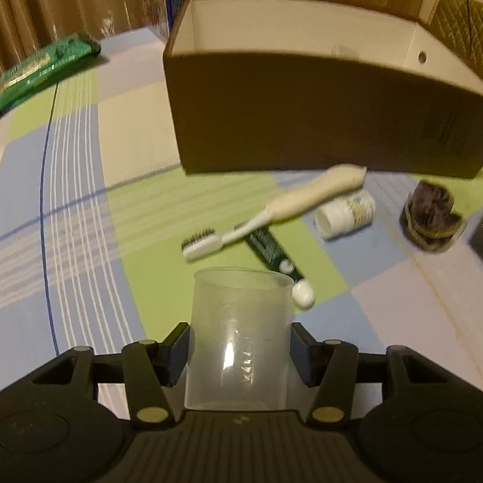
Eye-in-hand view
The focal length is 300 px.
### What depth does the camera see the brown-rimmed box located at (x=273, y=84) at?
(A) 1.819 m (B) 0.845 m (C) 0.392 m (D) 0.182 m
D

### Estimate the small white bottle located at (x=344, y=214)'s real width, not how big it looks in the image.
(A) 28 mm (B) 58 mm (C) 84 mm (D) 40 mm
A

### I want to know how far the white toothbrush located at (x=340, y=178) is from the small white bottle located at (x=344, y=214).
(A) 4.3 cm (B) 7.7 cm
A

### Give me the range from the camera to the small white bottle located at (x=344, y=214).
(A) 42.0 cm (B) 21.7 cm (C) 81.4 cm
B

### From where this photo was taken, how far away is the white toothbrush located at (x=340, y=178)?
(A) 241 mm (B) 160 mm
A

